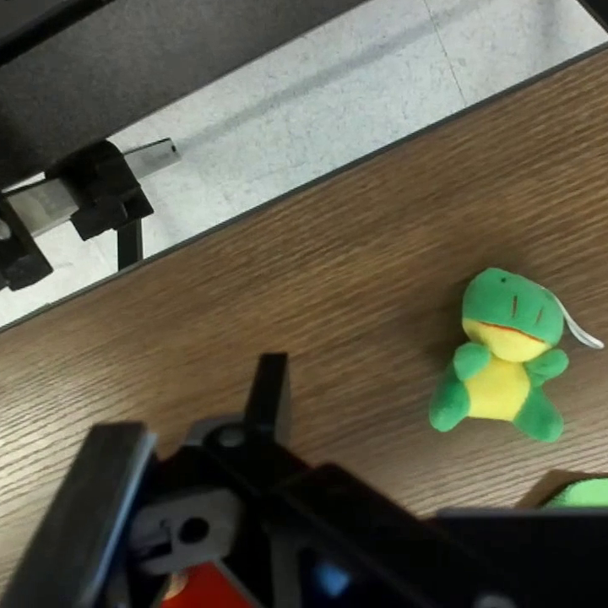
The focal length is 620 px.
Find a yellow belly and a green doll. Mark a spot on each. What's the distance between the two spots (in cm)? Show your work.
Yellow belly: pixel (500, 385), depth ≈ 24.4 cm
Green doll: pixel (514, 315), depth ≈ 23.2 cm
Difference in the image plane ≈ 2.8 cm
Depth difference = 24.4 - 23.2 = 1.2 cm
Straight-line distance = √(difference in the image plane² + depth difference²) = √(2.8² + 1.2²) = 3.0 cm
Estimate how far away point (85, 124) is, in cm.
21.5
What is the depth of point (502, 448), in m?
0.29
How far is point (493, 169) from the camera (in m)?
0.24
